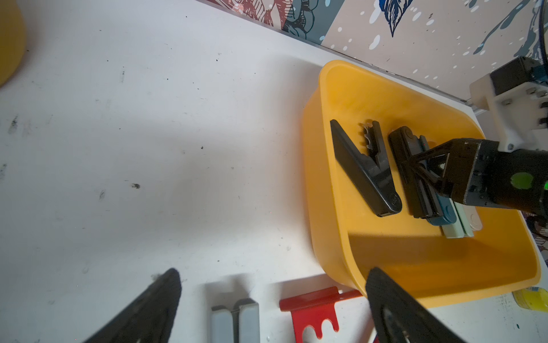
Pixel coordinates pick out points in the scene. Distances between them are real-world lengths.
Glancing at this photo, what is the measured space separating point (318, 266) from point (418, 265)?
16.1cm

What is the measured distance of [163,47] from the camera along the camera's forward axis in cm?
22.7

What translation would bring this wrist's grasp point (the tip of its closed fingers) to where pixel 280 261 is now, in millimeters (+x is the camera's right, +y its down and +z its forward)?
(8, 40, 102)

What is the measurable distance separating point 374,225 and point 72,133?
1.116 feet

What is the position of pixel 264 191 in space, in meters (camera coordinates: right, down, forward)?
(-0.010, 0.025, 0.216)

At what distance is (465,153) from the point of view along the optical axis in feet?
0.674

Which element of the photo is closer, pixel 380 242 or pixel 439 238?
pixel 380 242

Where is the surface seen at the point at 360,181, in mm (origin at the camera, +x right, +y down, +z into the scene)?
(116, 16, 254)

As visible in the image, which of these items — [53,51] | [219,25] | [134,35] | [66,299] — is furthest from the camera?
[219,25]

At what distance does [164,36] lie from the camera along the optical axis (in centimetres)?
23.2

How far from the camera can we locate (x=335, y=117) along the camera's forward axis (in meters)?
0.296

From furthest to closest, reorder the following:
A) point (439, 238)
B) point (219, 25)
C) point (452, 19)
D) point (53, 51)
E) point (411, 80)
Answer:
point (411, 80)
point (452, 19)
point (439, 238)
point (219, 25)
point (53, 51)

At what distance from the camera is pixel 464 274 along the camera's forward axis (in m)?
0.254

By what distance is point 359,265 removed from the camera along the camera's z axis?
0.229m

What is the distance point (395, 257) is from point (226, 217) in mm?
229

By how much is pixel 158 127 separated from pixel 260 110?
4.69 inches

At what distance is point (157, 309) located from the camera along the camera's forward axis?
3.03 inches

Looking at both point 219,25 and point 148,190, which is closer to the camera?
point 148,190

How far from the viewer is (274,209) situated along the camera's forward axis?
0.214 meters

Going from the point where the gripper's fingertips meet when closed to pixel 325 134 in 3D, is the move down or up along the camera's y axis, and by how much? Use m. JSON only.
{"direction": "up", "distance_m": 0.080}

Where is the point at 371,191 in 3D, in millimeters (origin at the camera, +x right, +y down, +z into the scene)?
(129, 28, 250)

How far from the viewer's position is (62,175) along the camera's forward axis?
0.153 meters

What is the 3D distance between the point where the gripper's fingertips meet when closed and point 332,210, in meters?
0.084

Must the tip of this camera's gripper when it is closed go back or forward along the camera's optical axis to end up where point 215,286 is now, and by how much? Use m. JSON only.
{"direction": "forward", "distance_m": 0.073}

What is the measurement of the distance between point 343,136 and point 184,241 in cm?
21.7

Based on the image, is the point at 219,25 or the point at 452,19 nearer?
the point at 219,25

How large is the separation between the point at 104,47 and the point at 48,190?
143 millimetres
